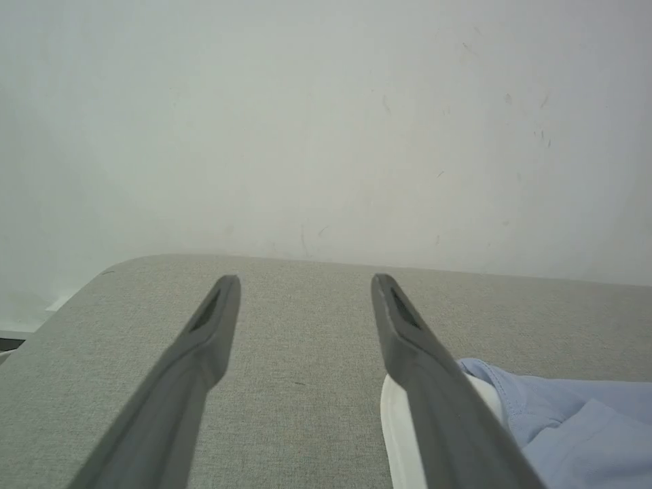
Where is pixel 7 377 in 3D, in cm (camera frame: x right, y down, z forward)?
(-28.9, 12.1, 28.8)

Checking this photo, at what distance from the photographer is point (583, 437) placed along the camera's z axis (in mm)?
252

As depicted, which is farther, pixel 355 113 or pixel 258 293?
pixel 355 113

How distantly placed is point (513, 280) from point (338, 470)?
0.381m

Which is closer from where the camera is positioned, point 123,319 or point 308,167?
point 123,319

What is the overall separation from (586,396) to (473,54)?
0.488 metres

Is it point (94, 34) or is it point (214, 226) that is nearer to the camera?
point (94, 34)

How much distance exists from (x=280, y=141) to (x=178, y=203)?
23.4 cm

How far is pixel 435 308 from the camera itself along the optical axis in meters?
0.404

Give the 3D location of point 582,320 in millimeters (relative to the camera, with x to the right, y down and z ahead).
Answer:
(302, 90, 399)

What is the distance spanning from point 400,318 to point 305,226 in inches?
23.16

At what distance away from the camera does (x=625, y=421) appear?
26.5 centimetres

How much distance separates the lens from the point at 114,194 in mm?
626

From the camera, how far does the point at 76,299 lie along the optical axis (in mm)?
402

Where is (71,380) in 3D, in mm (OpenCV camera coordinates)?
(-222, 119, 284)

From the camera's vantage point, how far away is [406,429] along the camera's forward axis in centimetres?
25.8

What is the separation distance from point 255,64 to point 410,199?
36.0 cm

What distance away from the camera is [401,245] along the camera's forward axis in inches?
27.35

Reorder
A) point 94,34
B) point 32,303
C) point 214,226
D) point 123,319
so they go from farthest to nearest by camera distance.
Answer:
1. point 32,303
2. point 214,226
3. point 94,34
4. point 123,319

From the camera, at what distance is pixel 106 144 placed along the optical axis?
57.6 cm

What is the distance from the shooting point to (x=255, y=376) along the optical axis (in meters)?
0.296

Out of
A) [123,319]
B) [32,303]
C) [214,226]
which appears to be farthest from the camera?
[32,303]

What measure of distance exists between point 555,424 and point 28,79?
0.827m
